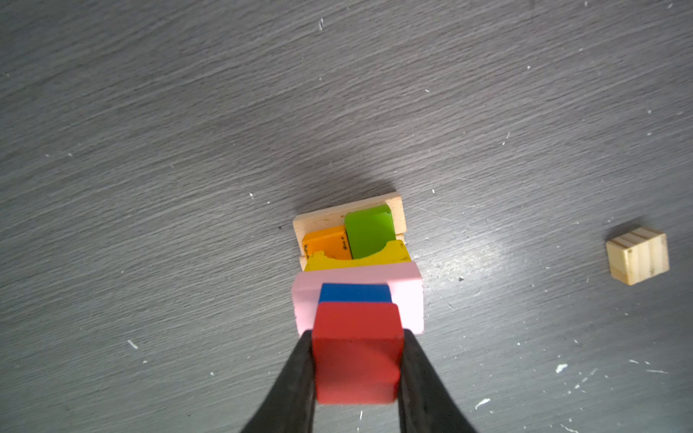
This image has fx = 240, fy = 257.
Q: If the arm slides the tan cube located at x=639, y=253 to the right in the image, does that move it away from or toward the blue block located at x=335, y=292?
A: away from
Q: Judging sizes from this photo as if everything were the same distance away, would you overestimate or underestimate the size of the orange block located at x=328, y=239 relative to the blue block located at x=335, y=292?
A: underestimate
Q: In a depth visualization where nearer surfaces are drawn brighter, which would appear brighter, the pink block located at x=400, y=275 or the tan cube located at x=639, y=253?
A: the pink block
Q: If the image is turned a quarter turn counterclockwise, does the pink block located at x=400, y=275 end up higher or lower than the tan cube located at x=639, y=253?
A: lower
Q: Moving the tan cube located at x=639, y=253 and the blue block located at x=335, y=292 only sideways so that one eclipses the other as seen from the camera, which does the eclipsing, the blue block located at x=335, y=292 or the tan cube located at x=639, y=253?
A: the blue block
